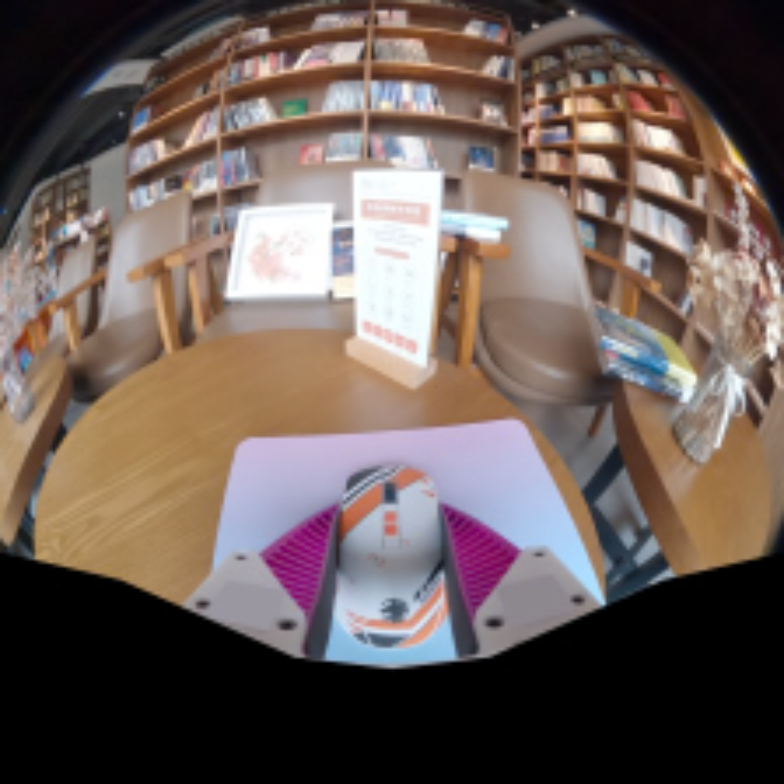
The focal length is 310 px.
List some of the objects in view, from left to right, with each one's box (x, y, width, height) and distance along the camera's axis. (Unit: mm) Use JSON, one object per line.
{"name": "brown leather chair", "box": [196, 161, 192, 182], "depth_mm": 735}
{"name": "white picture frame", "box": [224, 203, 108, 98], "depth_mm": 730}
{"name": "book", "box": [298, 144, 28, 20], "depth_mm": 1374}
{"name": "book", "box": [326, 133, 38, 28], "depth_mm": 1211}
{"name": "book", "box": [332, 220, 22, 81], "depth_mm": 740}
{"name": "white menu sign", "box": [354, 168, 90, 200], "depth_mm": 242}
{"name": "brown leather chair", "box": [462, 172, 150, 234], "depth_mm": 633}
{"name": "book", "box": [469, 144, 28, 28], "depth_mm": 1346}
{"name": "book", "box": [578, 217, 17, 31], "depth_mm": 2074}

